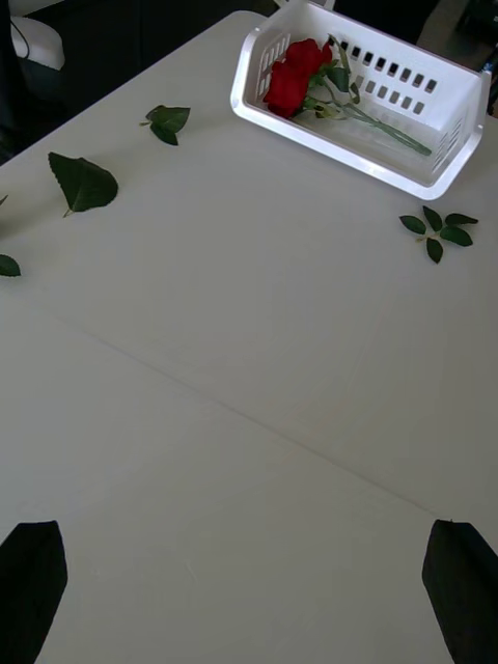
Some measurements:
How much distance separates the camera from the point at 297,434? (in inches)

Around 15.9 in

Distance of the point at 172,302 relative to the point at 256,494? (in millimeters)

Around 222 mm

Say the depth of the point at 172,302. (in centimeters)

Around 45.8 cm

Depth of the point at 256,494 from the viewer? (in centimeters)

Around 36.7 cm

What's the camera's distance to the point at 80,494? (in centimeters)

Around 33.9 cm

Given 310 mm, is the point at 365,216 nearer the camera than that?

No

